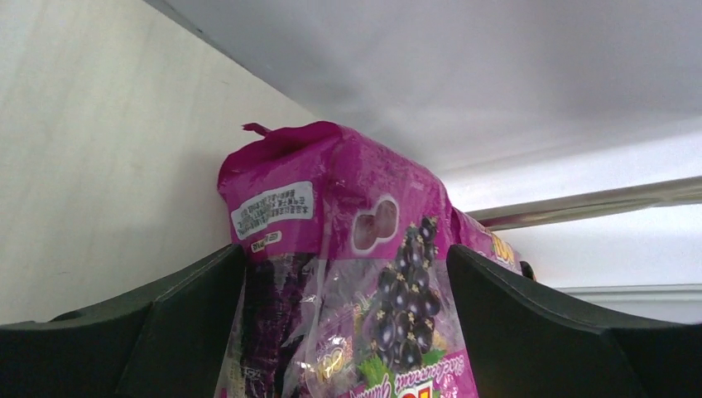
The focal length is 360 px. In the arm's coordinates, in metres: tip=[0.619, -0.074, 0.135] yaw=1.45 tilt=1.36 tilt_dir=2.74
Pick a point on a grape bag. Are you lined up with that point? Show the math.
Grape bag: pixel (347, 221)
Going straight down, the gripper lands at: (347, 247)
Offset right in the image ~ -0.020 m
Offset up in the image ~ 0.005 m
Image right, in the arm's axes = (cos(yaw), sin(yaw)) = (cos(1.45), sin(1.45)) = (0.121, 0.993)
Image up, in the arm's axes = (-sin(yaw), cos(yaw)) = (-0.993, 0.121)
Move = offset right * image right + offset up * image up = -0.020 * (0.121, 0.993) + 0.005 * (-0.993, 0.121) = (-0.007, -0.019) m
Goal = tip + move = (0.619, -0.074) + (-0.007, -0.019) = (0.612, -0.093) m
Distance to move = sqrt((-0.007)**2 + (-0.019)**2) = 0.02025 m
Lined up (within 0.02 m)? 0.02025 >= 0.02, so no
